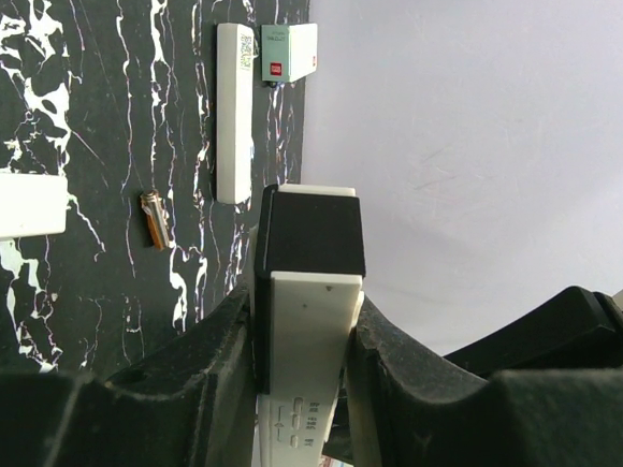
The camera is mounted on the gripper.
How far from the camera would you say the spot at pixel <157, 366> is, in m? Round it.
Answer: I'd estimate 0.08 metres.
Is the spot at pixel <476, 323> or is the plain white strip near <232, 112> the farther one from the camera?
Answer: The spot at pixel <476, 323>, by depth.
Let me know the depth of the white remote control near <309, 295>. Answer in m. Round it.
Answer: Estimated at 0.10 metres.
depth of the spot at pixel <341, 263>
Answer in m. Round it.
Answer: 0.10 metres.
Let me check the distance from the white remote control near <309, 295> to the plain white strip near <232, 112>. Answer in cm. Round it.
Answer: Close to 32 centimetres.
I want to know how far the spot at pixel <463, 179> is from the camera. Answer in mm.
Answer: Roughly 722 millimetres from the viewpoint.
